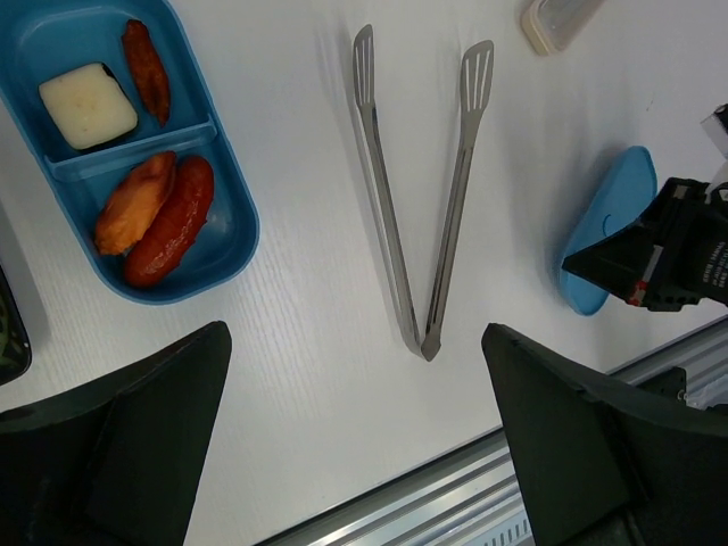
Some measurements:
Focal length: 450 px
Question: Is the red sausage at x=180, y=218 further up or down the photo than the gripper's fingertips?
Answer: up

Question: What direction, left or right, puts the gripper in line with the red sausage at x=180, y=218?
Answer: left

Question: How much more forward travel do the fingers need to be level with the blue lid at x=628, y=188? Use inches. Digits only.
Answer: 11.8

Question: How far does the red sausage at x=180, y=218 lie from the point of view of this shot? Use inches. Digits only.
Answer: 11.2

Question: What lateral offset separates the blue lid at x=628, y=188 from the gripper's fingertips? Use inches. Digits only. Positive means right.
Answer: +11.1

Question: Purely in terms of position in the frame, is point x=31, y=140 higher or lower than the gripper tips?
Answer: higher

